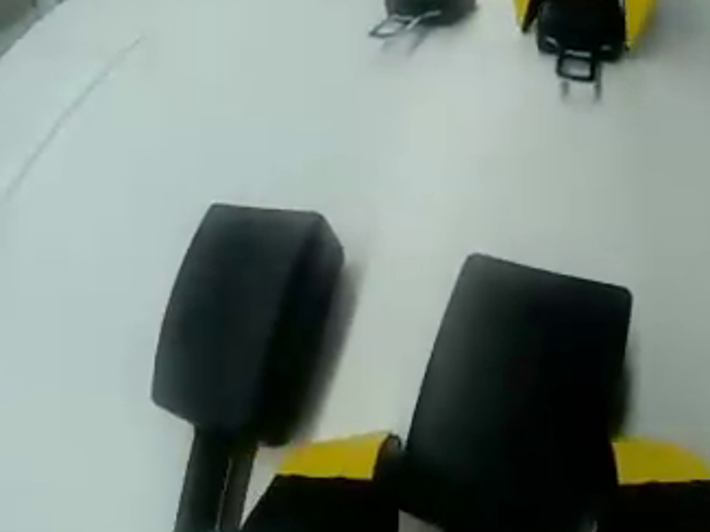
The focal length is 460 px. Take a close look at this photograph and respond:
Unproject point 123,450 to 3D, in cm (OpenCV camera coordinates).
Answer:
(-9.5, 7.1, 15.5)

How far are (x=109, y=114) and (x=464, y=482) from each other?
0.34 m

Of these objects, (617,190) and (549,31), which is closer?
(617,190)

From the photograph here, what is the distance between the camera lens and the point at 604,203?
0.16 m

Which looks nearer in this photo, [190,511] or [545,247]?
[190,511]

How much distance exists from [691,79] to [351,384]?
23.7 cm

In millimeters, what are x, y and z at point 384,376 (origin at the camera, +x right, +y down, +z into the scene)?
(8, 36, 148)

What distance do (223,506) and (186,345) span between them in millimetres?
51

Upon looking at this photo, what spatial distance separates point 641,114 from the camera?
18.5 cm

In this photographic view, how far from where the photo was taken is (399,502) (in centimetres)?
10.3

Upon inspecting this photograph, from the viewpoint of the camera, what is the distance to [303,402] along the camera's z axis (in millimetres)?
150

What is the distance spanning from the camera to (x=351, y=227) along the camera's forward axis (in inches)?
7.33

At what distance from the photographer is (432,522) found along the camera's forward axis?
10.2 centimetres

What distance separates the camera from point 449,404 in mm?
112

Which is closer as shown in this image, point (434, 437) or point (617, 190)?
point (434, 437)

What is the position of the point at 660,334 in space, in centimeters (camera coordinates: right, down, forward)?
(9.9, 2.5, 12.8)

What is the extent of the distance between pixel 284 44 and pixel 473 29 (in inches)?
5.17

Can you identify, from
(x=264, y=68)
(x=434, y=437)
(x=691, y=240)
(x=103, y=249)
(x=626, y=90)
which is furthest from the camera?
(x=264, y=68)

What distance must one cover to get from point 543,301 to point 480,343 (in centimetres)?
2.1

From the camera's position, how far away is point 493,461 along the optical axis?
0.10 meters

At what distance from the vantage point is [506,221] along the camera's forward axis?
0.17 meters

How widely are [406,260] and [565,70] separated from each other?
144 mm

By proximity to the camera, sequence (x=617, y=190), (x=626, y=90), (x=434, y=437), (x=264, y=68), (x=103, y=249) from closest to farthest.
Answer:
(x=434, y=437) → (x=617, y=190) → (x=626, y=90) → (x=103, y=249) → (x=264, y=68)
